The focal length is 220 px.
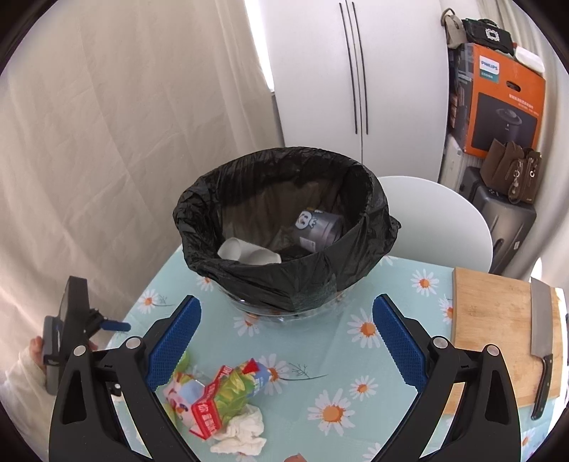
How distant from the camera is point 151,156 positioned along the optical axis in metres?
0.56

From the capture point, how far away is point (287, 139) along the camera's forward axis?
131.0cm

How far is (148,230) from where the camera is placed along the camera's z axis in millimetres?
604

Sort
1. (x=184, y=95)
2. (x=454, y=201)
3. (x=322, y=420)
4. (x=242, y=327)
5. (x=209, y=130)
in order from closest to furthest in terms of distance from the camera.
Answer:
(x=322, y=420) < (x=242, y=327) < (x=454, y=201) < (x=184, y=95) < (x=209, y=130)

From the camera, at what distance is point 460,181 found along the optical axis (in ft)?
2.65

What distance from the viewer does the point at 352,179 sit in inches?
10.86

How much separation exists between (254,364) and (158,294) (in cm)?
29.5

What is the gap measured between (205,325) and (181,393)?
0.441ft

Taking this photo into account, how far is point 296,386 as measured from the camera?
0.24m

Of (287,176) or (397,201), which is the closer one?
(287,176)

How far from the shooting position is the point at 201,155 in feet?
2.46

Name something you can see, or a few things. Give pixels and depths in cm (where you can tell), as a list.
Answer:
- black bag [285, 227]: 41.4 cm
- white chair [437, 220]: 39.1 cm
- orange box [505, 103]
- grey cup [318, 227]: 32.8 cm
- wooden cutting board [498, 338]
- wrappers [217, 395]: 18.2 cm

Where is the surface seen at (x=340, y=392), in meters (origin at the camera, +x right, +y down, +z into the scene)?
(0.075, 0.207, 0.228)

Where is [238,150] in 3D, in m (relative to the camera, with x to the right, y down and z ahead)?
(-0.210, -0.395, 0.941)

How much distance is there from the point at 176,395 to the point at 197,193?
0.29 meters

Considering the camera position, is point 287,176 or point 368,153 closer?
point 287,176

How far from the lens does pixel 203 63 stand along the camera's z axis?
0.60 meters

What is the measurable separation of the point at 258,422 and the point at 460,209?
0.52 meters
